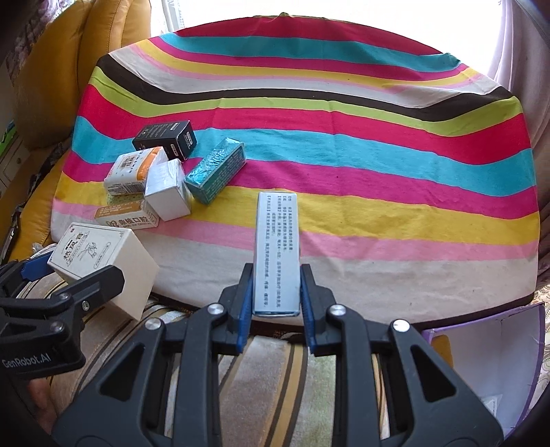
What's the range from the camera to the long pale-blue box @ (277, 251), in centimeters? Close to 11.1 centimeters.
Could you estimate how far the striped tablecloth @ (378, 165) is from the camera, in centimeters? It's about 23.2 centimeters away.
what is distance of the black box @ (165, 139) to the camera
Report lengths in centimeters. Its depth is about 22.0 centimeters.
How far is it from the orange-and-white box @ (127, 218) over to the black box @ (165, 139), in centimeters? Around 10.6 centimeters.
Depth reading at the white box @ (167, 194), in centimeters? Its depth is about 16.9 centimeters.
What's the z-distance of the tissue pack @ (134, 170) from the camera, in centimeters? 18.2 centimeters from the camera.
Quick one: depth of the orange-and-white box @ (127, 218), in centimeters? Approximately 17.8 centimeters.
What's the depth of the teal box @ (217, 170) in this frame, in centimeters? Looks like 19.4 centimeters.
